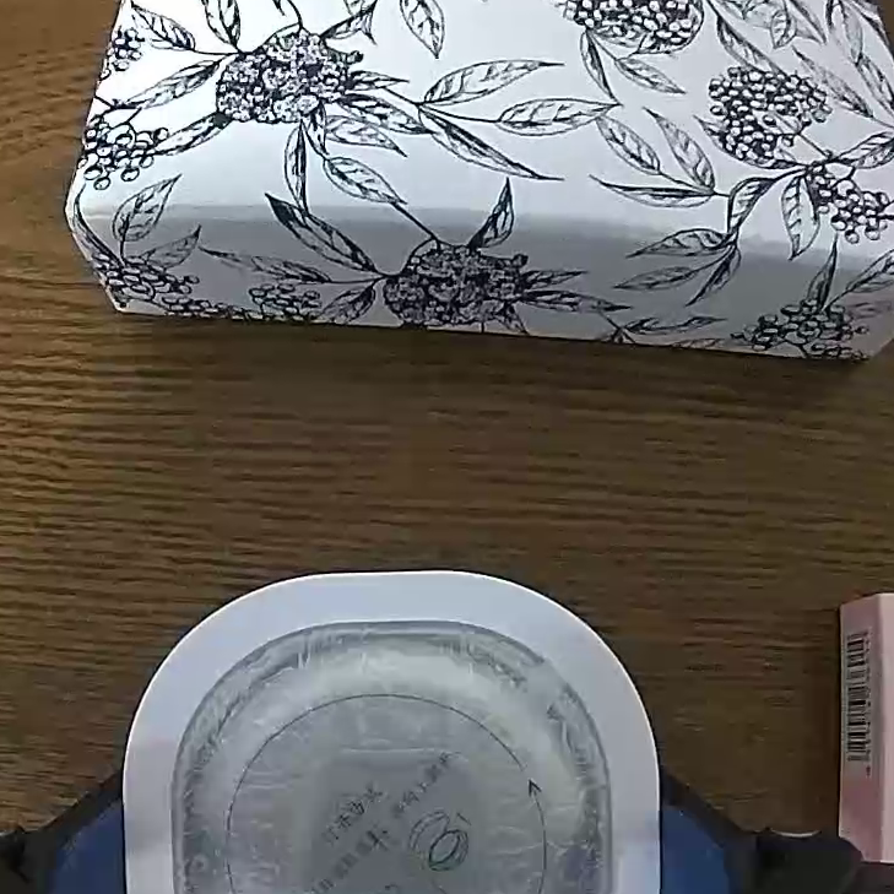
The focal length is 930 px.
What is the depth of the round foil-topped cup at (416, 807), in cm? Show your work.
Actual size ≈ 7.4 cm
Edges: (124, 811), (660, 804)
Size in pixels = √((660 - 124)² + (811 - 804)²) = 536 px
Depth = focal length × actual size / size in pixels = 930 × 7.4 / 536 = 12.8 cm
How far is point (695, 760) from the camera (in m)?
0.156
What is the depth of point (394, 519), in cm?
16.2
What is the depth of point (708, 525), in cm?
16.3
